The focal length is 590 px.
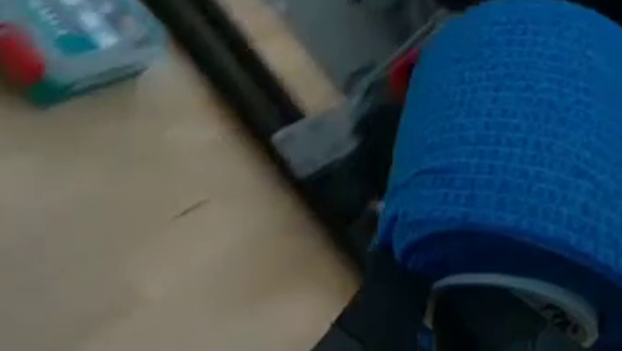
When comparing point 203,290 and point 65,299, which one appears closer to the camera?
point 65,299

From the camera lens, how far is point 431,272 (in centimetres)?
9.1

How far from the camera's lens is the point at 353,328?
0.239 ft

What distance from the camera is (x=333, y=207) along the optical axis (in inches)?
21.38

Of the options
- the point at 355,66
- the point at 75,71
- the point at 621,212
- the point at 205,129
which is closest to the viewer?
the point at 621,212

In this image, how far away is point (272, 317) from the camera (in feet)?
1.49

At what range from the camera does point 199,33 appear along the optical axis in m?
0.57

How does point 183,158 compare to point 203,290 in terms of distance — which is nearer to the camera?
point 203,290

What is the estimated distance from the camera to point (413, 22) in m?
3.25

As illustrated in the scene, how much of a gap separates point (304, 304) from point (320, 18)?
234.5cm

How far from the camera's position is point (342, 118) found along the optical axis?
62.7 centimetres

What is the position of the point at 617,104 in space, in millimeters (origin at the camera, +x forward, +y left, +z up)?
(94, -52, 12)

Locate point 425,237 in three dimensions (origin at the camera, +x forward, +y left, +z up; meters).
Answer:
(0.089, -0.018, -0.010)

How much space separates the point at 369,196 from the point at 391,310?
45.4 cm

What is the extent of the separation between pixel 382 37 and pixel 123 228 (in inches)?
107.72

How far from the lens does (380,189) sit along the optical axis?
52.5 cm

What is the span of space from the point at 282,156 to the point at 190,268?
0.16m

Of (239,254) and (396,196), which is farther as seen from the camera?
(239,254)

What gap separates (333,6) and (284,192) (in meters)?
2.44

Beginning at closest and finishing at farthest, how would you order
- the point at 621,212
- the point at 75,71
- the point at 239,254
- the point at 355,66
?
1. the point at 621,212
2. the point at 75,71
3. the point at 239,254
4. the point at 355,66

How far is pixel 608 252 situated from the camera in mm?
81

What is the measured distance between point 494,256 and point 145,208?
1.250ft

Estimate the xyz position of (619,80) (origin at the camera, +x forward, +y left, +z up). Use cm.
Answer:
(9.7, -5.4, 1.7)
